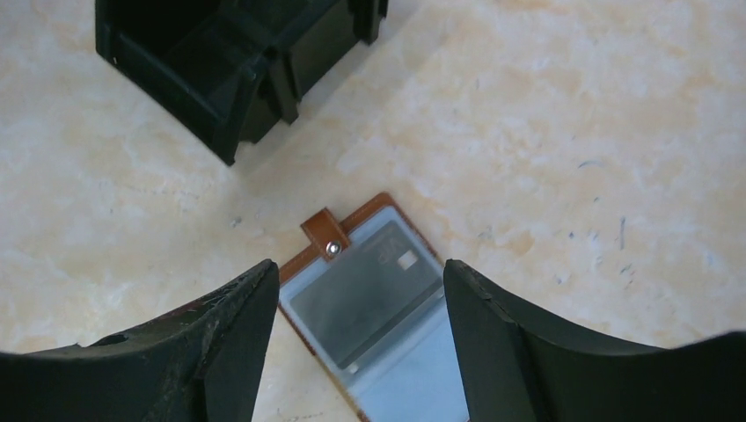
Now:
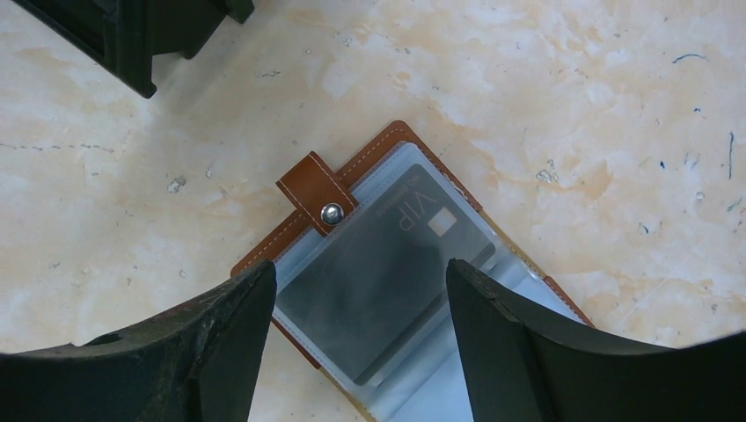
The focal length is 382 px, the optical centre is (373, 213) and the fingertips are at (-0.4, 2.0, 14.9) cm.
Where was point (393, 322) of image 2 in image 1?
[368, 326]
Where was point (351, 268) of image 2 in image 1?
[343, 286]
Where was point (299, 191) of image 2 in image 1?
[314, 232]
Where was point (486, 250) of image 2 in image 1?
[436, 282]
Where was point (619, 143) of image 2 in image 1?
[540, 218]
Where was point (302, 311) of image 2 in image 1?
[307, 312]
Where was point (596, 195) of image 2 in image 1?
[521, 253]
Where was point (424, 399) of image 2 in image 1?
[387, 385]
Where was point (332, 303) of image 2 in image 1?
[328, 309]
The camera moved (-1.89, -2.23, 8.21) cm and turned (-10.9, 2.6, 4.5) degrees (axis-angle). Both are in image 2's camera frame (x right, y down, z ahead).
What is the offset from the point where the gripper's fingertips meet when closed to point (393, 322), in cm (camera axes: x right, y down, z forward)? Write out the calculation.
Match in image 1: (368, 326)
Lens distortion: small
Without the rotation = (368, 326) rotated by (10.9, -2.6, -4.5) degrees = (357, 251)
Shift in y = 251 - 322 = -71 px
Pixels from centre = 251 - 213 = 38 px
Depth = (focal length * move down - pixels from centre * move ahead) / shift = (382 * (-2.23) - 38 * 8.21) / (-71) = (-851.86 - 311.98) / (-71) = -1163.84 / (-71) = 16.4 cm
Right of the camera = (x - centre x) * depth / focal length = (393 - 373) * 16.4 / 382 = 0.9 cm
Down from the camera = (y - centre y) * depth / focal length = (322 - 213) * 16.4 / 382 = 4.7 cm
From the fingertips = (right, down, depth) - fingertips = (0.9, 4.7, 16.4) - (-0.4, 2.0, 14.9) = (1.3, 2.7, 1.5) cm
Between the fingers? no
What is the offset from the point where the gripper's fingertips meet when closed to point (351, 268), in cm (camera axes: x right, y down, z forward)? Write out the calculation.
Match in image 1: (343, 286)
Lens distortion: small
Without the rotation = (343, 286) rotated by (10.9, -2.6, -4.5) degrees = (329, 215)
Shift in y = 215 - 268 = -53 px
Pixels from centre = 215 - 213 = 2 px
Depth = (focal length * move down - pixels from centre * move ahead) / shift = (382 * (-2.23) - 2 * 8.21) / (-53) = (-851.86 - 16.42) / (-53) = -868.28 / (-53) = 16.4 cm
Right of the camera = (x - centre x) * depth / focal length = (351 - 373) * 16.4 / 382 = -0.9 cm
Down from the camera = (y - centre y) * depth / focal length = (268 - 213) * 16.4 / 382 = 2.4 cm
From the fingertips = (right, down, depth) - fingertips = (-0.9, 2.4, 16.4) - (-0.4, 2.0, 14.9) = (-0.5, 0.4, 1.5) cm
Between the fingers? maybe
